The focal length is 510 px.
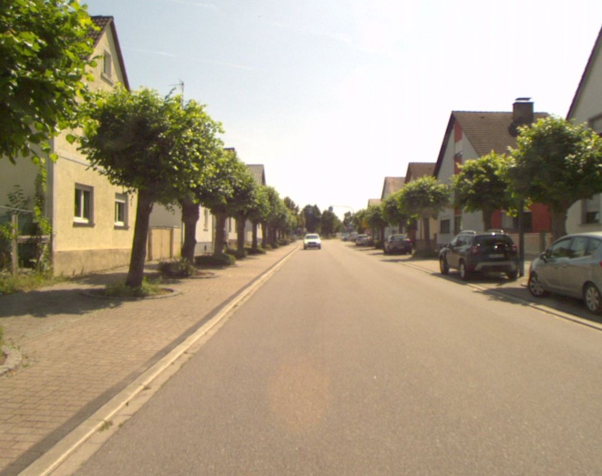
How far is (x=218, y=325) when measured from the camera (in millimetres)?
9537

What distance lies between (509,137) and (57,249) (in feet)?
94.5

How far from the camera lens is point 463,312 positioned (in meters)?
10.9

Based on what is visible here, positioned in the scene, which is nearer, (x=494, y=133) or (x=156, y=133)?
(x=156, y=133)

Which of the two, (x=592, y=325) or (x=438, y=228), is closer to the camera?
(x=592, y=325)

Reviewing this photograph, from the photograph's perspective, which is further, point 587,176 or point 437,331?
point 587,176

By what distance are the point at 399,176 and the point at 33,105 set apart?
230 ft

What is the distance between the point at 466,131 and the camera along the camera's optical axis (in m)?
34.5

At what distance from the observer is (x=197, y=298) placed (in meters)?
12.7

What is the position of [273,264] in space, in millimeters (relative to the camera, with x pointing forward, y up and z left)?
(27019, -1387, 1464)

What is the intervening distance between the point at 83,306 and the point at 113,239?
8721 mm

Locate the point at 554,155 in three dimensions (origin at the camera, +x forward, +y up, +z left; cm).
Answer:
(1423, 227, -701)

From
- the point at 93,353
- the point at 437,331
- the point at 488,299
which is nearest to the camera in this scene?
the point at 93,353

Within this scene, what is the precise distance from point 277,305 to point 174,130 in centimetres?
476

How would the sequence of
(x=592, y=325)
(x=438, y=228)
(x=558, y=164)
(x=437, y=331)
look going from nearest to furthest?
1. (x=437, y=331)
2. (x=592, y=325)
3. (x=558, y=164)
4. (x=438, y=228)

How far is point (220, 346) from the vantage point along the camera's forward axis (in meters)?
7.81

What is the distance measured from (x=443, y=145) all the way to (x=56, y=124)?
126ft

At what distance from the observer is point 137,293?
39.7 feet

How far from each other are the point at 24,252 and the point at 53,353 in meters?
7.85

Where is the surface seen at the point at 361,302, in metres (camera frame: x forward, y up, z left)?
(12.08, -1.53, -1.42)

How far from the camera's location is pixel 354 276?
18.9m

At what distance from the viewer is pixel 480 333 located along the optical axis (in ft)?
28.1

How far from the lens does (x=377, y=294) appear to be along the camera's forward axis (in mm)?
13654
